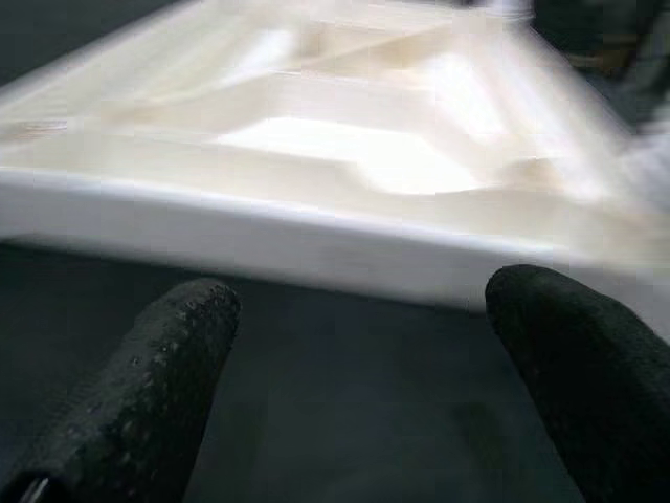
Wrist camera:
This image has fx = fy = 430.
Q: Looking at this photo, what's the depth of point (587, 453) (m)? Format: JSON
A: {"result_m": 0.07}
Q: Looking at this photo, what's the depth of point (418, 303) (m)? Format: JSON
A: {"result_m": 0.18}
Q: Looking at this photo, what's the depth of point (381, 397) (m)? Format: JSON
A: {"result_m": 0.14}
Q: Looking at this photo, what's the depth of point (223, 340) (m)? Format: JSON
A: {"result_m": 0.09}
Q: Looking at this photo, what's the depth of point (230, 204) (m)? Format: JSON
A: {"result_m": 0.15}
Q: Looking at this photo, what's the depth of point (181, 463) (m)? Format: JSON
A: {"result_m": 0.07}
